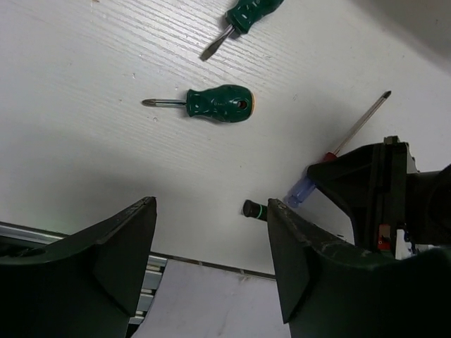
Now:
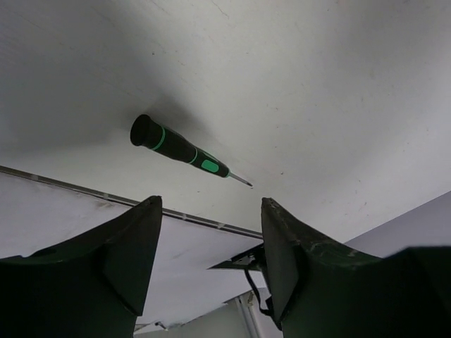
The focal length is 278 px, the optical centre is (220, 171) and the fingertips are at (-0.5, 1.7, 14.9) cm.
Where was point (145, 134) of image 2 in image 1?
[250, 209]
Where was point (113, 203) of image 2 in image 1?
[248, 276]
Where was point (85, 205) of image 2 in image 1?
[231, 281]
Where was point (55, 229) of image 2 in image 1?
[217, 310]
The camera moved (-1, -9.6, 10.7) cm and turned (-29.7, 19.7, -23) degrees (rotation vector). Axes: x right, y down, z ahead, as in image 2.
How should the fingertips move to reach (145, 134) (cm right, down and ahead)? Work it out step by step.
Same point in image 1: (250, 209)
Lens distortion: small
With the camera's turn undone = (250, 209) rotated by (29.7, -19.7, 23) degrees = (165, 50)
Disparity in y = 50 − 134 = -84 px
Pixels from centre = 50 − 171 = -121 px
Depth = (focal length × move down − pixels from centre × move ahead) / disparity = (278 × (-9.6) − (-121) × 10.7) / (-84) = (-2668.8 − (-1294.7)) / (-84) = -1374.1 / (-84) = 16.4 cm
Right of the camera = (x − centre x) × depth / focal length = (145 − 220) × 16.4 / 278 = -4.4 cm
Down from the camera = (y − centre y) × depth / focal length = (134 − 171) × 16.4 / 278 = -2.2 cm
Offset = (right, down, depth) − fingertips = (-4.4, -2.2, 16.4) − (-0.5, 1.7, 14.9) = (-3.9, -3.9, 1.5) cm
Between the fingers? no
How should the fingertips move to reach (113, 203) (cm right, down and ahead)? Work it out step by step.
Same point in image 1: (248, 276)
Lens distortion: small
With the camera's turn undone = (248, 276) rotated by (29.7, -19.7, 23) degrees = (138, 113)
Disparity in y = 113 − 203 = -90 px
Pixels from centre = 113 − 171 = -58 px
Depth = (focal length × move down − pixels from centre × move ahead) / disparity = (278 × (-9.6) − (-58) × 10.7) / (-90) = (-2668.8 − (-620.6)) / (-90) = -2048.2 / (-90) = 22.8 cm
Right of the camera = (x − centre x) × depth / focal length = (113 − 220) × 22.8 / 278 = -8.8 cm
Down from the camera = (y − centre y) × depth / focal length = (203 − 171) × 22.8 / 278 = 2.6 cm
Offset = (right, down, depth) − fingertips = (-8.8, 2.6, 22.8) − (-0.5, 1.7, 14.9) = (-8.3, 0.9, 7.9) cm
Between the fingers? no
